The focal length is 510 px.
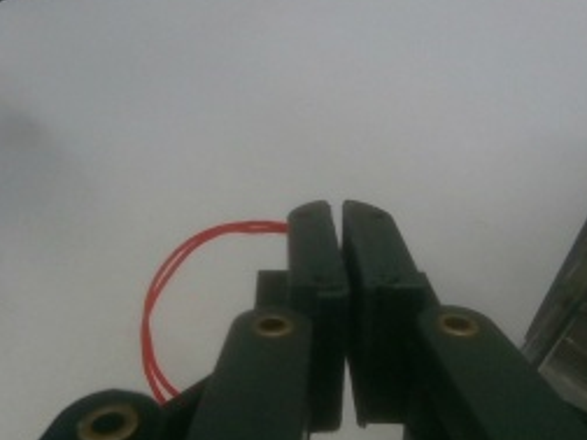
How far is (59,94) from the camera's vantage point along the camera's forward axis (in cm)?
33.0

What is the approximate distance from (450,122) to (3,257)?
24.3cm

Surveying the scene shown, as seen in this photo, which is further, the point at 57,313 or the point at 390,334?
the point at 57,313

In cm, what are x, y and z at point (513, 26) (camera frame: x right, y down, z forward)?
(14.4, -12.6, 32.7)

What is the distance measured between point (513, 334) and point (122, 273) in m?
0.17

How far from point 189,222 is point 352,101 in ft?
0.40

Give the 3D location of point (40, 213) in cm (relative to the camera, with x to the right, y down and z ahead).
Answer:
(-13.4, -0.4, 26.6)

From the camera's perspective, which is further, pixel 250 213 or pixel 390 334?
pixel 250 213

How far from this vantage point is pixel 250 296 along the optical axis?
0.730 feet

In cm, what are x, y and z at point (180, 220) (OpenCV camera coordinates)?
(-5.7, 0.0, 25.4)

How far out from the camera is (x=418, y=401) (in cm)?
7.3

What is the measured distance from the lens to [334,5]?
1.192 feet

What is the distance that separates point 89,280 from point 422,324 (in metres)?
0.20

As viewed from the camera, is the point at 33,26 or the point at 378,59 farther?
the point at 33,26

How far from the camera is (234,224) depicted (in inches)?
9.77

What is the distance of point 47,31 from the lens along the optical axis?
38.4 cm

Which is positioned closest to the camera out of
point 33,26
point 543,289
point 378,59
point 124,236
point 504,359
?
point 504,359

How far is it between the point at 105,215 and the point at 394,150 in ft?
0.51

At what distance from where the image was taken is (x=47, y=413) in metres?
0.20

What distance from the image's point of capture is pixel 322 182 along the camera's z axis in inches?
10.21

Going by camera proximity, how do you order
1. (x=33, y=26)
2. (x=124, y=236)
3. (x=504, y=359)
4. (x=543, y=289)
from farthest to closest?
1. (x=33, y=26)
2. (x=124, y=236)
3. (x=543, y=289)
4. (x=504, y=359)

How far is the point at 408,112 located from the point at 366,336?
0.23 m

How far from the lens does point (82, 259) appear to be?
245 mm
